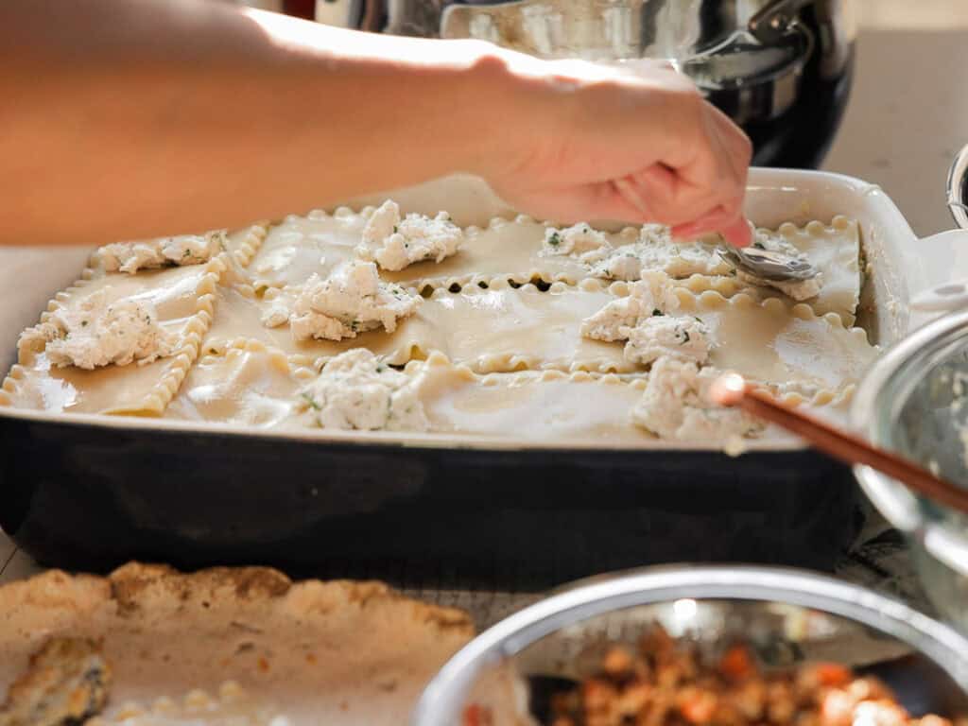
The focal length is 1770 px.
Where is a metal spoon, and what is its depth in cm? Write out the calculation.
Pixel: (768, 264)
Edges: (717, 250), (816, 274)
Size in the image = sqrt((816 - 717)^2 + (274 - 250)^2) = 102 px
Physical size ≈ 4.2 cm
Distance = focal length * physical size / size in the image = 1770 * 4.2 / 102 = 72.9 cm
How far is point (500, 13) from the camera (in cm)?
77.8
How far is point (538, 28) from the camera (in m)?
0.78
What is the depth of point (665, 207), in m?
0.61
